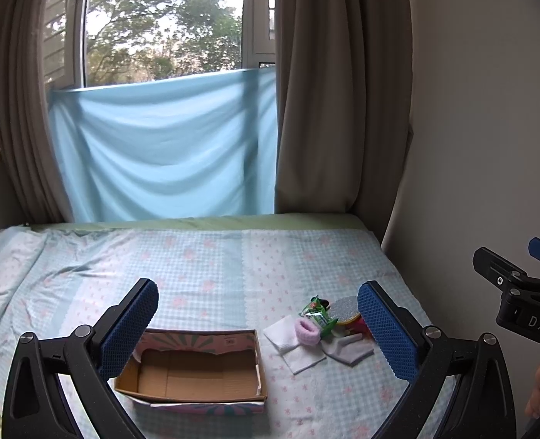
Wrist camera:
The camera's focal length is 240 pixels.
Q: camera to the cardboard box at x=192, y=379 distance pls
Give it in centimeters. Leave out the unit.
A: 45.1
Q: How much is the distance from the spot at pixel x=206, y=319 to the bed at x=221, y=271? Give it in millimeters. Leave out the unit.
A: 194
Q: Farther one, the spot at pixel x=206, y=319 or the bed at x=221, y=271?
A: bed at x=221, y=271
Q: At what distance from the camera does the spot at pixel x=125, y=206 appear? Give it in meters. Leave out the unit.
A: 1.173
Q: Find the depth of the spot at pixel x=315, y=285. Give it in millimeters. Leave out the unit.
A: 725
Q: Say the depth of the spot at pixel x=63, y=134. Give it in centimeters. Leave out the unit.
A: 86.3
